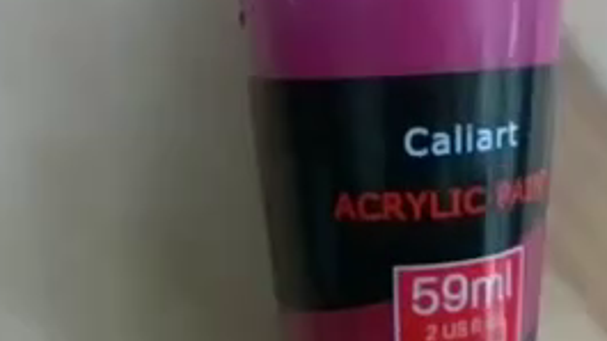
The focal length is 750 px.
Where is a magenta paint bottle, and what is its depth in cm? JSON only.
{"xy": [404, 227], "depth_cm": 7.1}
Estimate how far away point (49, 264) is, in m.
0.10
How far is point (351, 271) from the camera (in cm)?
7.4
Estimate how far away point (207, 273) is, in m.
0.11
